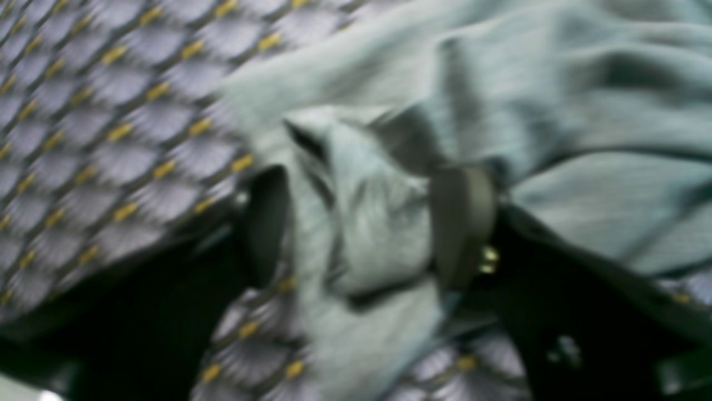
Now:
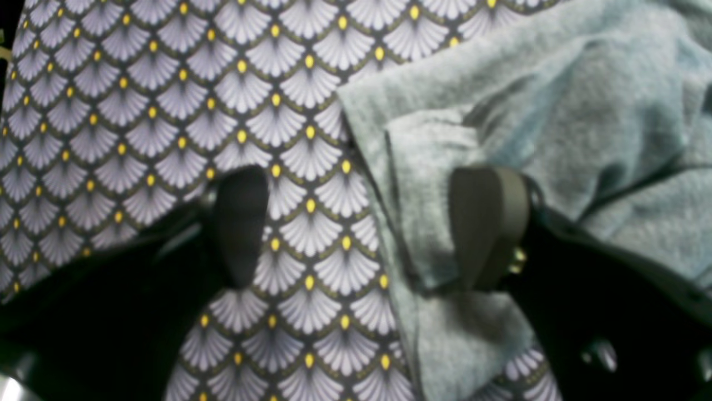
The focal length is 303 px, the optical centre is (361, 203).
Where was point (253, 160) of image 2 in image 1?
[130, 160]
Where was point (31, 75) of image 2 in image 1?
out of view
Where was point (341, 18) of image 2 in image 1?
[225, 1]
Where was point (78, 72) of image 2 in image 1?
out of view
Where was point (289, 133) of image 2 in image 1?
[170, 130]
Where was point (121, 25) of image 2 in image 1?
out of view
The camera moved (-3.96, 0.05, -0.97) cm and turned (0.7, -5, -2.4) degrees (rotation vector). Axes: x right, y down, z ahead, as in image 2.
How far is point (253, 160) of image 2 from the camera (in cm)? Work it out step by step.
In image 1: (130, 160)
Lens distortion: small
Without the rotation = (130, 160) rotated by (-0.7, 5, 2.4) degrees = (171, 158)
Shift in x = 171 − 253 = -82 px
Pixels from centre = 171 − 361 = -190 px
Depth = (focal length × move right − pixels from centre × move ahead) / shift = (303 × (-3.96) − (-190) × (-0.97)) / (-82) = (-1199.88 − 184.3) / (-82) = -1384.18 / (-82) = 16.9 cm
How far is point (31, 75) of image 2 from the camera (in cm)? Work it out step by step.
In image 1: out of view, so can't triangulate
Depth ≈ 19.1 cm
